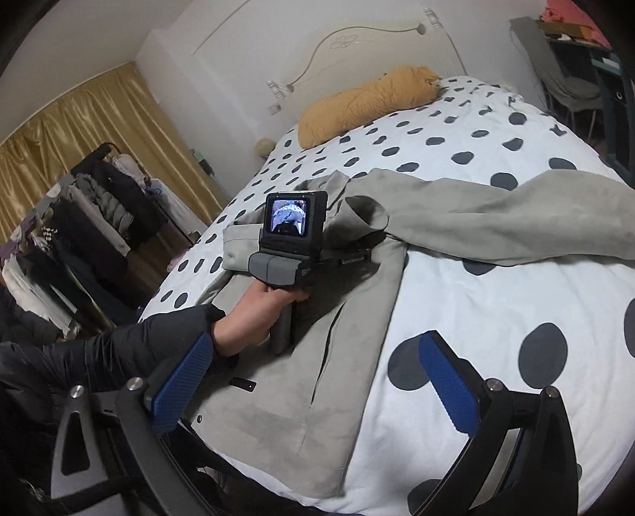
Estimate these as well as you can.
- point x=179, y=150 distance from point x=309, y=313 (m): 2.219
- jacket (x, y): x=318, y=357
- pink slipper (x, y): Not in view.
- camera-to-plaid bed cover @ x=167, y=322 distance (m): Not visible.
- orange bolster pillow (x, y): x=365, y=103
